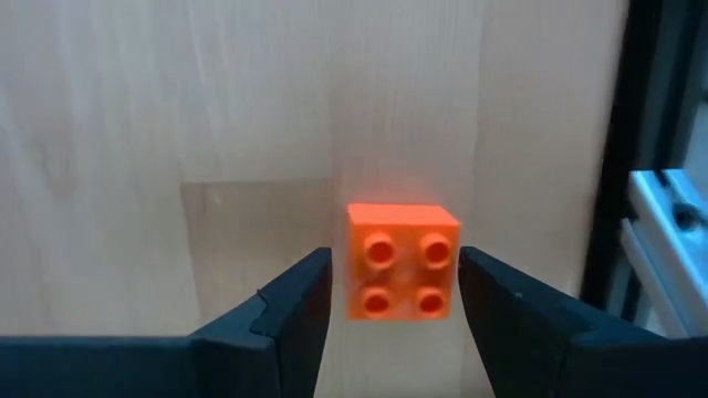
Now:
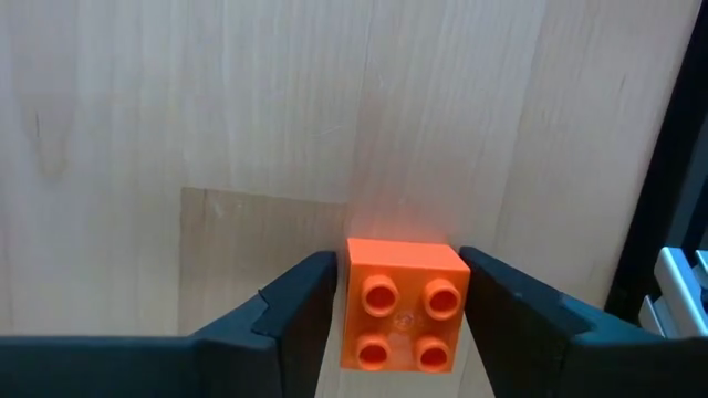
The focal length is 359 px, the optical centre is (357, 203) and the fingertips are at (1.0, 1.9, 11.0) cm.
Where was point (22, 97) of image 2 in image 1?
[23, 126]
